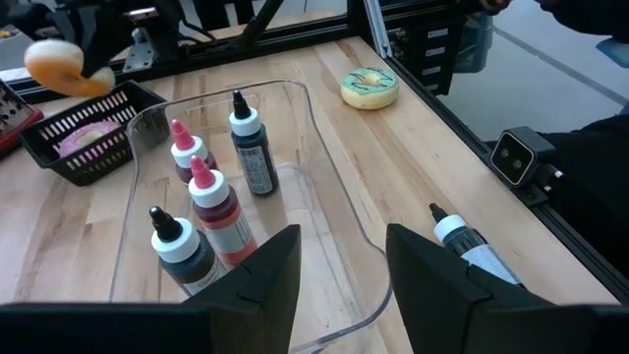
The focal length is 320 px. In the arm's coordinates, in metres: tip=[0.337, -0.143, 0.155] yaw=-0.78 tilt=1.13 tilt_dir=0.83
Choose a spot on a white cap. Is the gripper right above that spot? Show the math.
White cap: pixel (175, 251)
Going straight down, the gripper lands: below the image
Error right in the image ≈ -0.109 m
Error up in the image ≈ 0.047 m
Image right, in the arm's axes = (cos(yaw), sin(yaw)) = (cos(-0.78), sin(-0.78)) = (0.711, -0.703)
Image up, in the arm's axes = (-sin(yaw), cos(yaw)) = (0.703, 0.711)
Move = error right × image right + error up × image up = -0.109 × (0.711, -0.703) + 0.047 × (0.703, 0.711) = (-0.044, 0.110) m
Goal = tip + move = (0.337, -0.143) + (-0.044, 0.110) = (0.293, -0.033) m
Distance to move = √((-0.044)² + 0.110²) = 0.118 m
Lined up (within 0.02 m)? 0.118 ≥ 0.02, so no
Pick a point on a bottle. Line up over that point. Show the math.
Bottle: pixel (250, 138)
Going straight down, the gripper lands: below the image
Error right in the image ≈ -0.081 m
Error up in the image ≈ 0.174 m
Image right, in the arm's axes = (cos(yaw), sin(yaw)) = (cos(-0.78), sin(-0.78)) = (0.711, -0.703)
Image up, in the arm's axes = (-sin(yaw), cos(yaw)) = (0.703, 0.711)
Move = error right × image right + error up × image up = -0.081 × (0.711, -0.703) + 0.174 × (0.703, 0.711) = (0.065, 0.181) m
Goal = tip + move = (0.337, -0.143) + (0.065, 0.181) = (0.402, 0.038) m
Distance to move = √(0.065² + 0.181²) = 0.192 m
Lined up already (within 0.02 m)? 0.192 ≥ 0.02, so no
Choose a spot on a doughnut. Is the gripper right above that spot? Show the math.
Doughnut: pixel (370, 88)
Going straight down, the gripper lands: below the image
Error right in the image ≈ 0.050 m
Error up in the image ≈ 0.335 m
Image right, in the arm's axes = (cos(yaw), sin(yaw)) = (cos(-0.78), sin(-0.78)) = (0.711, -0.703)
Image up, in the arm's axes = (-sin(yaw), cos(yaw)) = (0.703, 0.711)
Move = error right × image right + error up × image up = 0.050 × (0.711, -0.703) + 0.335 × (0.703, 0.711) = (0.271, 0.203) m
Goal = tip + move = (0.337, -0.143) + (0.271, 0.203) = (0.608, 0.060) m
Distance to move = √(0.271² + 0.203²) = 0.339 m
Lined up (within 0.02 m)? 0.339 ≥ 0.02, so no
